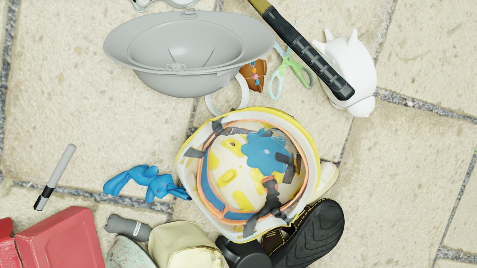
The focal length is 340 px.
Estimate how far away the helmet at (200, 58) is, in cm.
58.1
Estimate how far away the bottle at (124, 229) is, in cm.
67.4
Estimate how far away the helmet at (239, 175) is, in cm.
58.0
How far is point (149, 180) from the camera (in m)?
0.608
